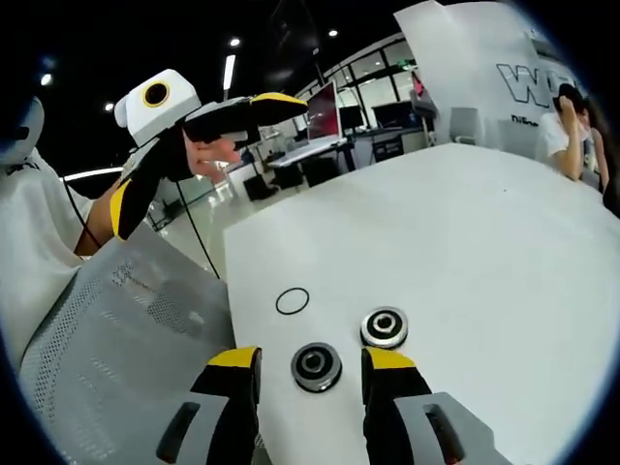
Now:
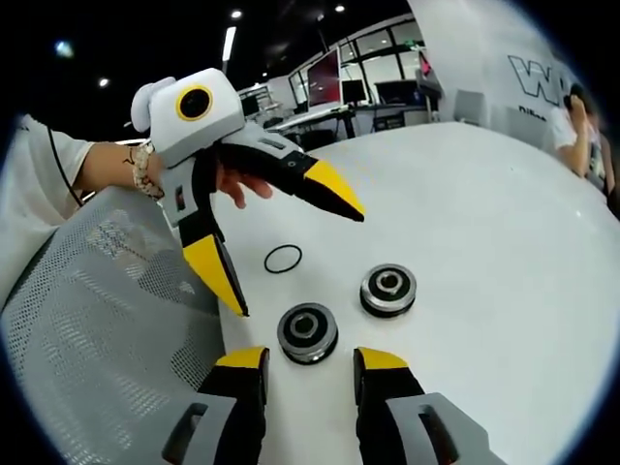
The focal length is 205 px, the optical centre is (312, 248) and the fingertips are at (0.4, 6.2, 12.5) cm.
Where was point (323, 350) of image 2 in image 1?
[330, 380]
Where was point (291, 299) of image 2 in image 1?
[301, 338]
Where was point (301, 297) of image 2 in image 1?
[310, 337]
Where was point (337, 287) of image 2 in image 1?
[340, 326]
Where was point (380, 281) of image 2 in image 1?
[376, 322]
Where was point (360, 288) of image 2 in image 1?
[360, 327]
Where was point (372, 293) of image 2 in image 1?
[370, 333]
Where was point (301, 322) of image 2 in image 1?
[311, 359]
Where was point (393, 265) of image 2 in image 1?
[388, 308]
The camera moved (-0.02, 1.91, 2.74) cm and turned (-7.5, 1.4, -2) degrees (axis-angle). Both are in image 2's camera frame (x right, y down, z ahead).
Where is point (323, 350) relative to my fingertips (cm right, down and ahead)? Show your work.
In image 1: (330, 380)
Lens distortion: too large to triangulate
Depth ≈ 11.9 cm
Right of the camera ≈ 0.7 cm
Down from the camera ≈ 6.5 cm
Offset = (right, down, depth) - fingertips = (0.7, 6.5, 11.9) - (0.4, 6.2, 12.5) = (0.3, 0.3, -0.6) cm
If I closed now, would that point be between the fingertips? yes
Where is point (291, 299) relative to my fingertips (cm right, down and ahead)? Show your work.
In image 1: (301, 338)
Lens distortion: small
Without the rotation = (301, 338) rotated by (7.5, -1.4, 2) degrees = (294, 307)
Shift in y = 307 - 299 = 8 px, too small to triangulate
Depth ≈ 17.6 cm
Right of the camera = (x - centre x) * depth / focal length = (291 - 312) * 17.6 / 205 = -1.8 cm
Down from the camera = (y - centre y) * depth / focal length = (299 - 248) * 17.6 / 205 = 4.4 cm
Offset = (right, down, depth) - fingertips = (-1.8, 4.4, 17.6) - (0.4, 6.2, 12.5) = (-2.2, -1.8, 5.1) cm
If I closed now, would that point be between the fingertips? no
